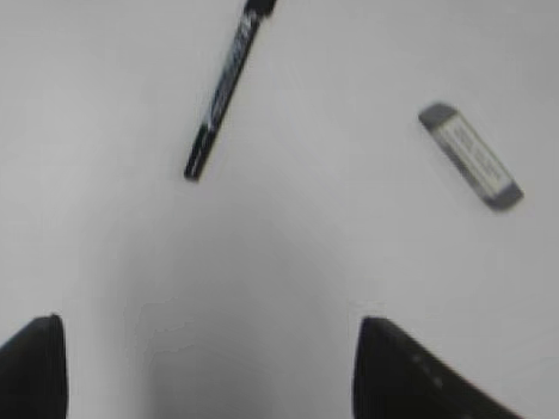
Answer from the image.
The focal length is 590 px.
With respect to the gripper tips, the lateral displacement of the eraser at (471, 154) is 0.134 m right.
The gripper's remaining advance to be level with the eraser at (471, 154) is 0.185 m.
